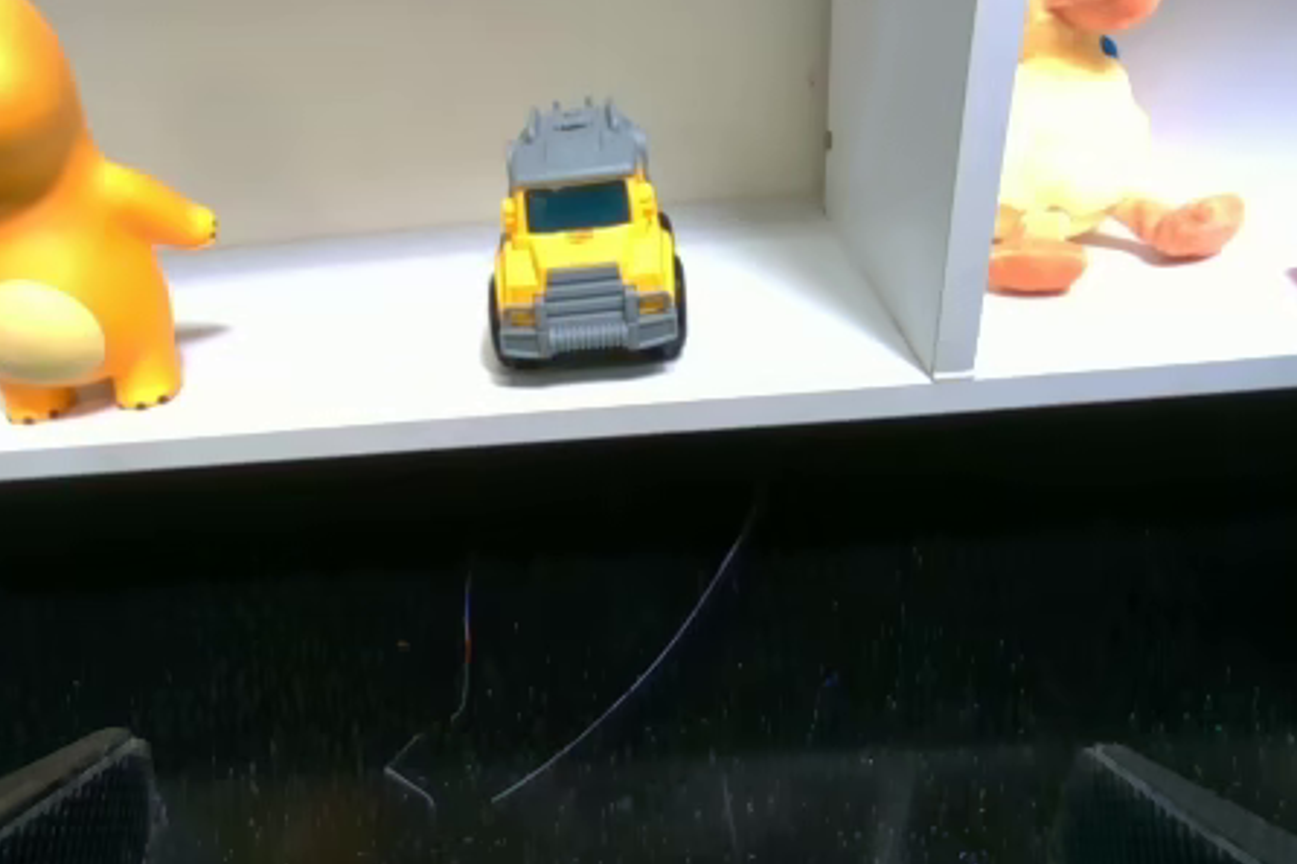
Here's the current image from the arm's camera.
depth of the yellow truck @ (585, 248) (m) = 0.294
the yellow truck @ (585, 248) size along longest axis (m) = 0.091
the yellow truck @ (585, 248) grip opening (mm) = 55
